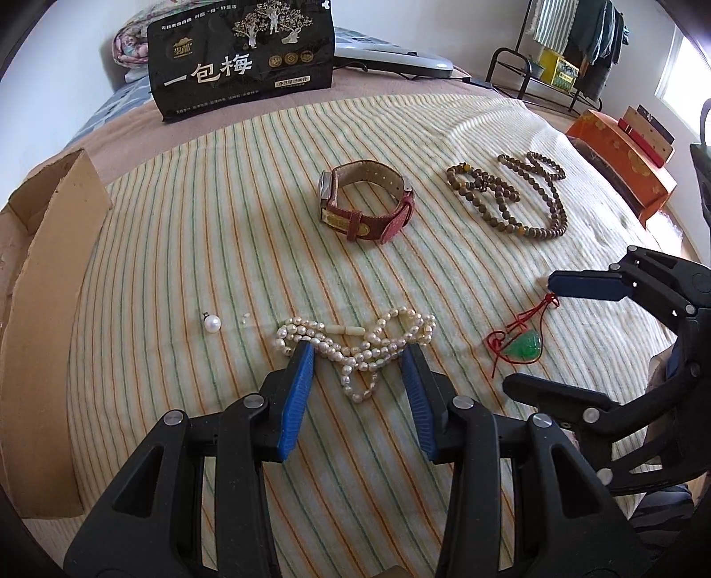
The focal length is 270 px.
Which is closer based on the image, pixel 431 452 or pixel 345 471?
pixel 431 452

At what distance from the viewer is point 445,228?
16.8 centimetres

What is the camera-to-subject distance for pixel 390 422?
0.11 m

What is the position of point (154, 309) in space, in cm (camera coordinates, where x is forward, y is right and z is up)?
(12.2, -11.2, -1.6)

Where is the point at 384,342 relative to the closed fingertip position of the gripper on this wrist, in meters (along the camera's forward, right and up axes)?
(-0.007, 0.013, 0.006)

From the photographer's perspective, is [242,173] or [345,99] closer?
[242,173]

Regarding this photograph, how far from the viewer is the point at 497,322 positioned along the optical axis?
0.447 ft

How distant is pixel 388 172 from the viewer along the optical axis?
17.1cm

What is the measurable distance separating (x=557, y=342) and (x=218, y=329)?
19.2 cm

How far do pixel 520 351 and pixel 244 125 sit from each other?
292 millimetres

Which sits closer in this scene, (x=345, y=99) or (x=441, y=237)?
(x=441, y=237)

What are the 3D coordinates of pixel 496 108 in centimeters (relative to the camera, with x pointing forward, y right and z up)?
(31.7, 21.4, 26.3)

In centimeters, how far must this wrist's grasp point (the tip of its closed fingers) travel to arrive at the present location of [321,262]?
5.0

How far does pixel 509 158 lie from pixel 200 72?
0.36m

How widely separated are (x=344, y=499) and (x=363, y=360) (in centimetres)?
6.5

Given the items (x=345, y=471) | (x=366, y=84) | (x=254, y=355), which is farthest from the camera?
(x=366, y=84)

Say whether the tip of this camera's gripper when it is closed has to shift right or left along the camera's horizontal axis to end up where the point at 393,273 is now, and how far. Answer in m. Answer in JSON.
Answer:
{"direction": "right", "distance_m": 0.020}

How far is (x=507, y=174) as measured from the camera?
0.21 m

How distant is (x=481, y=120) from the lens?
27.2 cm

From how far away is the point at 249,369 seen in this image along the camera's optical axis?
113 millimetres

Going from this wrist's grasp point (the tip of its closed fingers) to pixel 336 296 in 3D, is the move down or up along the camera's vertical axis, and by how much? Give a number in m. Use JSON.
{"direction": "up", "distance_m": 0.027}

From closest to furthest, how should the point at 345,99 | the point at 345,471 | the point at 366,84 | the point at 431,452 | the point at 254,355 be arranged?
the point at 431,452, the point at 345,471, the point at 254,355, the point at 345,99, the point at 366,84

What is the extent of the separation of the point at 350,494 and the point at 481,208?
0.616 ft

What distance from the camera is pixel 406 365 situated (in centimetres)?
10.6

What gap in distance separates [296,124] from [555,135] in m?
0.40

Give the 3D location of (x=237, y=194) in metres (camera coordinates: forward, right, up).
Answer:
(0.171, -0.082, 0.060)

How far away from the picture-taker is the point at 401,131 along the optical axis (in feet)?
0.76
